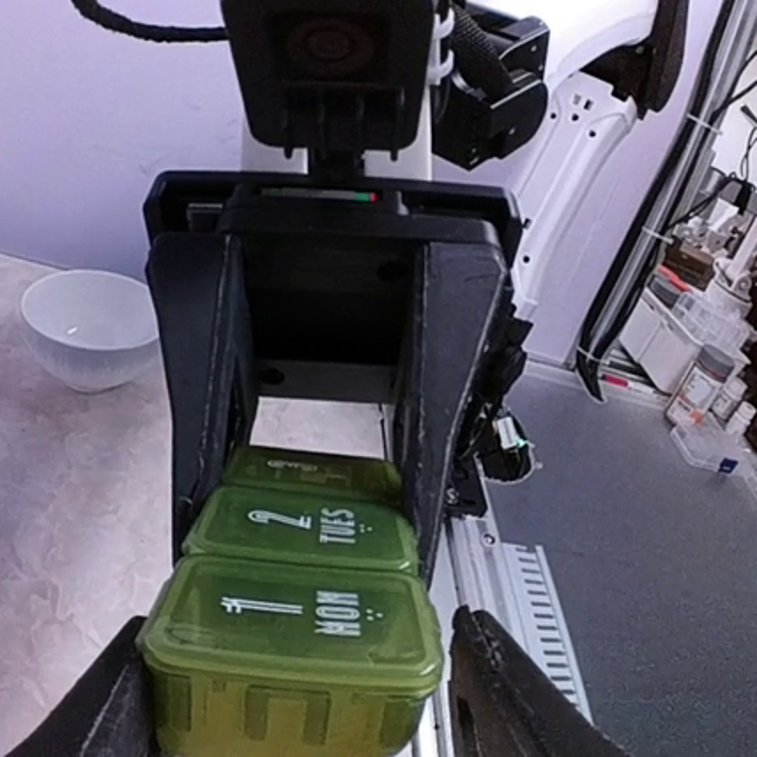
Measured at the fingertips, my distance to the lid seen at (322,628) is 2 cm.
